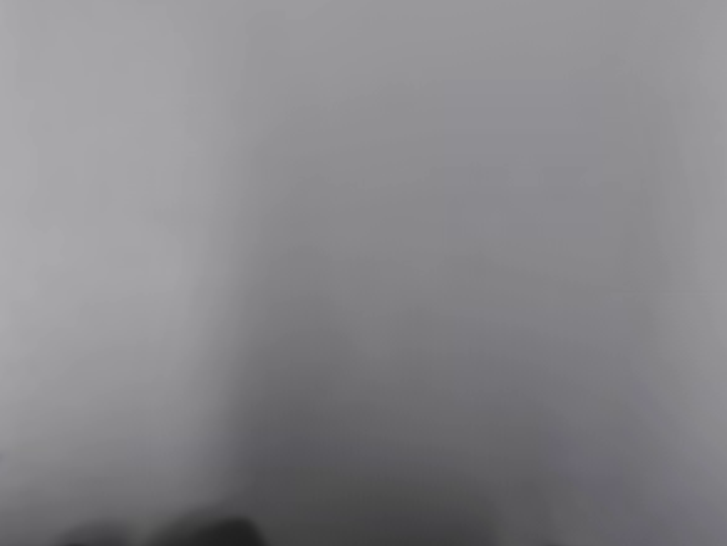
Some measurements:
**From the camera, how far is the surface at x=16, y=127? Answer in mm.**
120

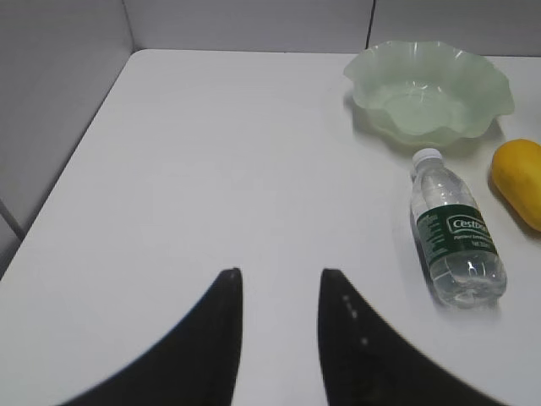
**From the camera, how far is the surface at x=450, y=179? Answer in mm.**
414

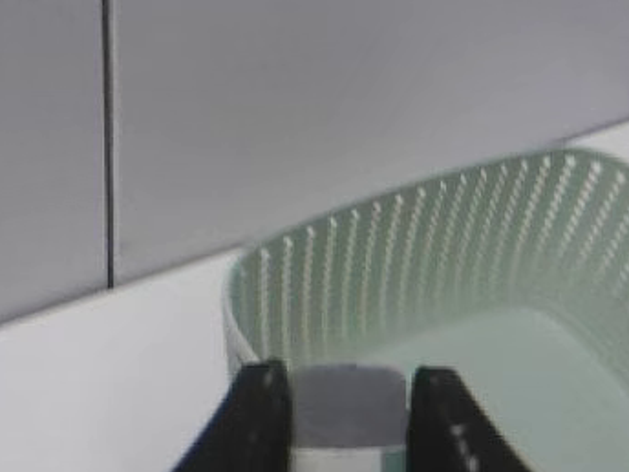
**From the camera, how far is the surface at x=415, y=408? Answer in mm.**
106

